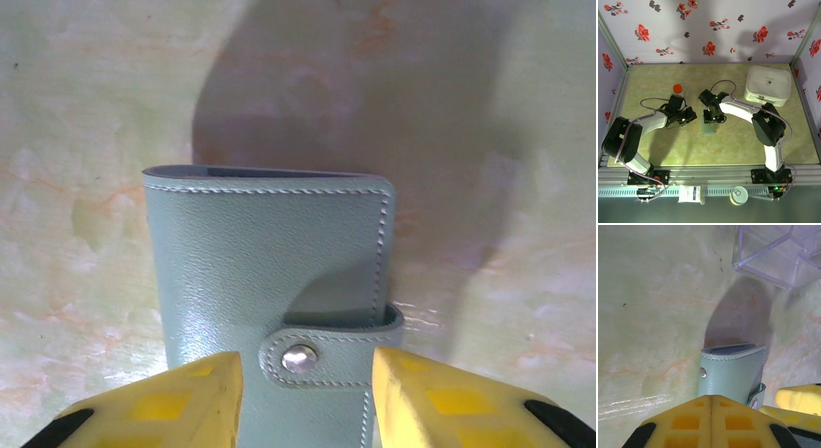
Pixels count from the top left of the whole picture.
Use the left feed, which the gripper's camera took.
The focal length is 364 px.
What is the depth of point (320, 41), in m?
0.104
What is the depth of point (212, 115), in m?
0.115
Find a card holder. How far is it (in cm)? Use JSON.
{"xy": [270, 261], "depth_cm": 10.2}
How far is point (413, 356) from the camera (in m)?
0.083
